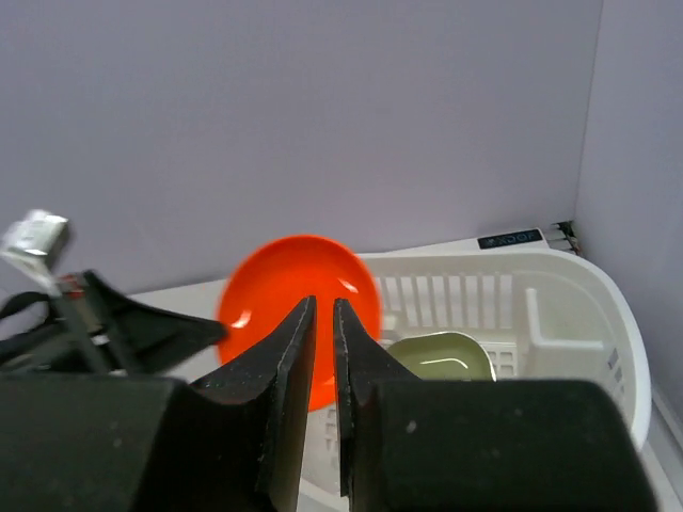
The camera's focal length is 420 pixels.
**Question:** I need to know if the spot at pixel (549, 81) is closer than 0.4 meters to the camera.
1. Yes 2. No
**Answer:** 2

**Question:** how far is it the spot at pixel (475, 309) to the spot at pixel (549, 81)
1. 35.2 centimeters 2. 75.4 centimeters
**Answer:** 1

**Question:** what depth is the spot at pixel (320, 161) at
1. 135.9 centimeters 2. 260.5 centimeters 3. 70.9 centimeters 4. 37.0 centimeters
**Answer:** 3

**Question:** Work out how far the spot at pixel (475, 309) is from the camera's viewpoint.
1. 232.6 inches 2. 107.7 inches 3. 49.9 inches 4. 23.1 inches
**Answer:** 4

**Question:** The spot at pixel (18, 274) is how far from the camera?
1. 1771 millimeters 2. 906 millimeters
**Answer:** 2

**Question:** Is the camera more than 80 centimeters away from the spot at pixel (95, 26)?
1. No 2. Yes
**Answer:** 1

